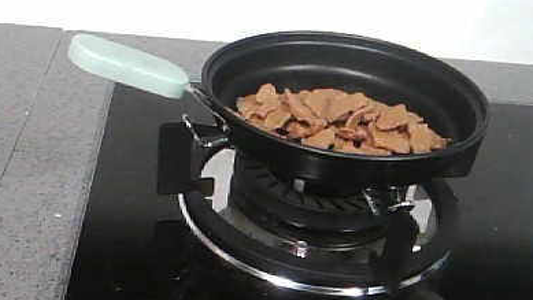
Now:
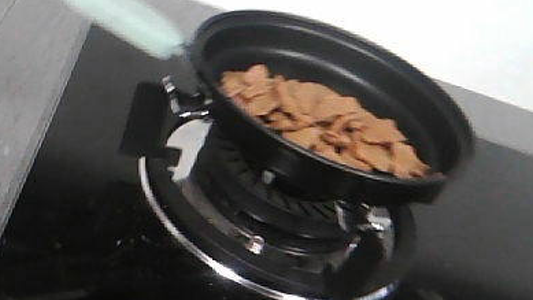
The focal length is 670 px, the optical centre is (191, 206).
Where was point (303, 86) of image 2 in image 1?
[313, 94]
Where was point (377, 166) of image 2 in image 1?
[397, 149]
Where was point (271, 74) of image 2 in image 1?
[280, 90]
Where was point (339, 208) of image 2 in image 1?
[368, 197]
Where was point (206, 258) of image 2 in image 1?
[257, 272]
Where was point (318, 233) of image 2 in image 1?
[357, 225]
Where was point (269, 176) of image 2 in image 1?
[300, 183]
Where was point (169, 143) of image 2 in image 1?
[202, 175]
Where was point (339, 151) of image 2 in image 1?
[357, 144]
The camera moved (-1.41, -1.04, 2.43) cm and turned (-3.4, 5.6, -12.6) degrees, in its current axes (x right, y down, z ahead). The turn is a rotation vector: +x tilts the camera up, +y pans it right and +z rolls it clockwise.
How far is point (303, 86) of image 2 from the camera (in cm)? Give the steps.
Same point in image 1: (313, 94)
Lens distortion: small
With the camera's turn undone = (313, 94) rotated by (3.4, -5.6, 12.6) degrees = (273, 77)
Shift in x = 273 − 303 = -30 px
Pixels from centre = 273 − 191 = 82 px
Depth = (focal length × move right − pixels from centre × move ahead) ÷ shift = (670 × (-1.41) − 82 × 2.43) ÷ (-30) = (-944.7 − 199.26) ÷ (-30) = -1143.96 ÷ (-30) = 38.1 cm
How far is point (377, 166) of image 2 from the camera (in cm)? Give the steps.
Same point in image 1: (397, 149)
Lens distortion: small
With the camera's turn undone = (397, 149) rotated by (3.4, -5.6, 12.6) degrees = (340, 149)
Shift in x = 340 − 377 = -37 px
Pixels from centre = 340 − 191 = 149 px
Depth = (focal length × move right − pixels from centre × move ahead) ÷ shift = (670 × (-1.41) − 149 × 2.43) ÷ (-37) = (-944.7 − 362.07) ÷ (-37) = -1306.77 ÷ (-37) = 35.3 cm
